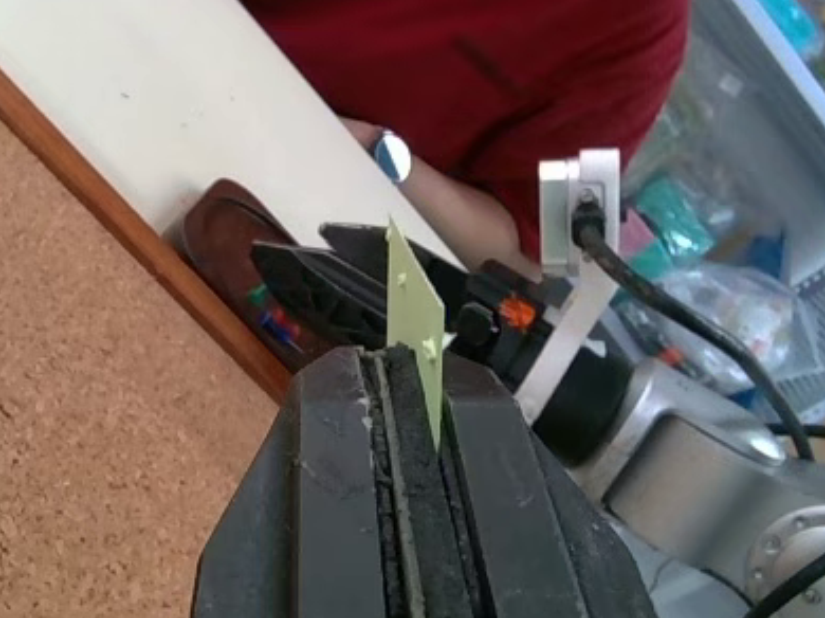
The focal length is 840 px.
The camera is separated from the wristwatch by 73.7 cm.
